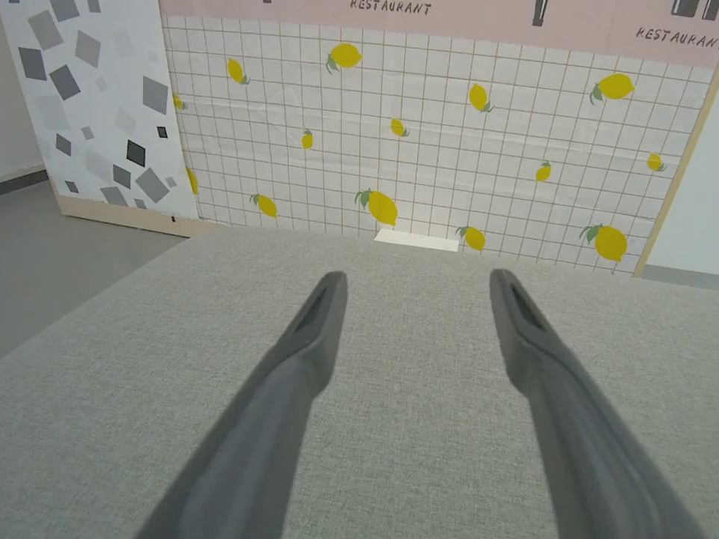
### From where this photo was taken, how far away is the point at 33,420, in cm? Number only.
25.5

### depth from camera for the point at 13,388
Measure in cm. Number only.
28.3

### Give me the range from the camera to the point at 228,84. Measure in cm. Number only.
92.9

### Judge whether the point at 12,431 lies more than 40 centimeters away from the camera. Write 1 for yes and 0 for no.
0

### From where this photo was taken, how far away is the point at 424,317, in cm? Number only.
32.7

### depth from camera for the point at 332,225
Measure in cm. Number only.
103.9

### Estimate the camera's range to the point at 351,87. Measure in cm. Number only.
84.4

